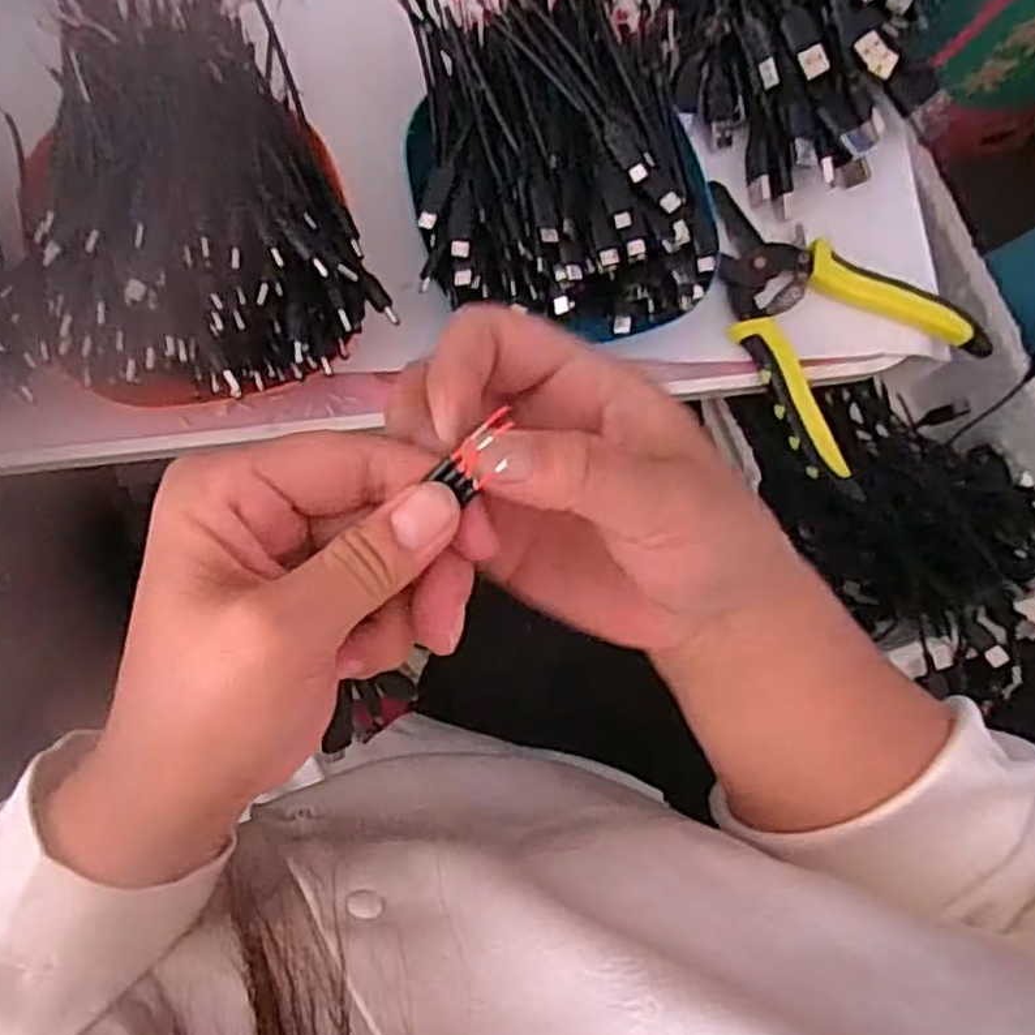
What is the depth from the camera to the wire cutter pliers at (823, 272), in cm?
43.0
